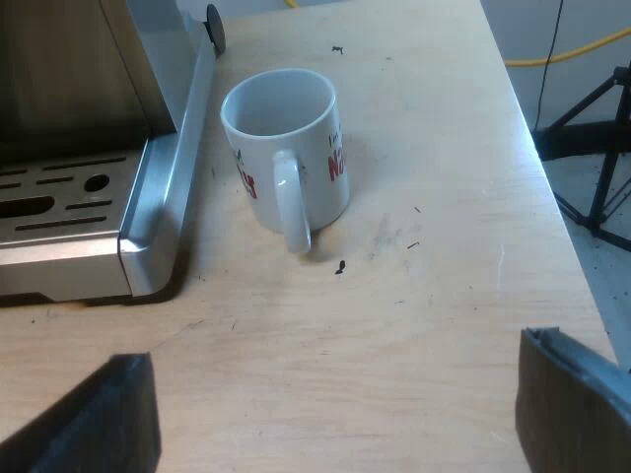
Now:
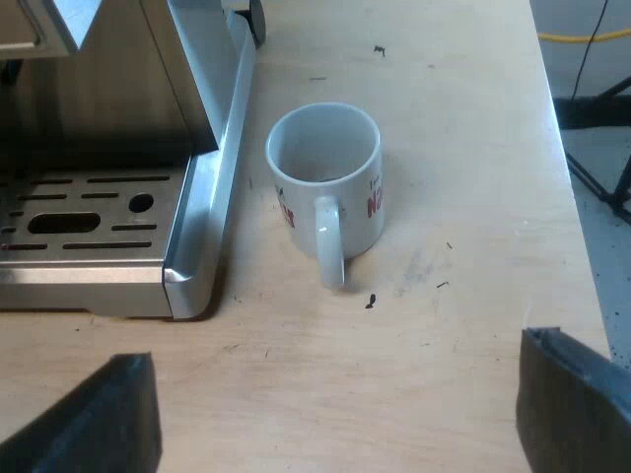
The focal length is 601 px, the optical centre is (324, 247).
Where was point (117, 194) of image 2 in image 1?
[72, 178]
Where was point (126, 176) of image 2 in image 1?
[82, 162]
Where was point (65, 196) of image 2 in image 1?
[19, 184]
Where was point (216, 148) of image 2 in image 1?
[174, 131]
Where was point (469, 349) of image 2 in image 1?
[445, 302]
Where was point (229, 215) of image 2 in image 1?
[190, 200]
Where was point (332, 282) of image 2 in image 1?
[297, 243]
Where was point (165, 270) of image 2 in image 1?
[120, 241]
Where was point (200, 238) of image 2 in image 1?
[158, 213]
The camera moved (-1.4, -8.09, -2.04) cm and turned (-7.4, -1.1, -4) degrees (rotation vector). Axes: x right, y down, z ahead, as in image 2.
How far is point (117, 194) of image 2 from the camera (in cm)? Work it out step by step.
Match in image 1: (72, 178)
Lens distortion: small
Without the rotation = (72, 178) rotated by (7.4, 1.1, 4) degrees = (88, 81)
Parallax in y = 81 − 194 = -113 px
Pixels from centre = 81 − 247 = -166 px
Depth = (focal length × move down − pixels from centre × move ahead) ÷ parallax = (601 × (-8.09) − (-166) × (-2.04)) ÷ (-113) = (-4862.09 − 338.64) ÷ (-113) = -5200.73 ÷ (-113) = 46.0 cm
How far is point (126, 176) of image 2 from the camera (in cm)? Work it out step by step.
Match in image 1: (82, 162)
Lens distortion: small
Without the rotation = (82, 162) rotated by (7.4, 1.1, 4) degrees = (98, 65)
Parallax in y = 65 − 176 = -111 px
Pixels from centre = 65 − 247 = -182 px
Depth = (focal length × move down − pixels from centre × move ahead) ÷ parallax = (601 × (-8.09) − (-182) × (-2.04)) ÷ (-111) = (-4862.09 − 371.28) ÷ (-111) = -5233.37 ÷ (-111) = 47.1 cm
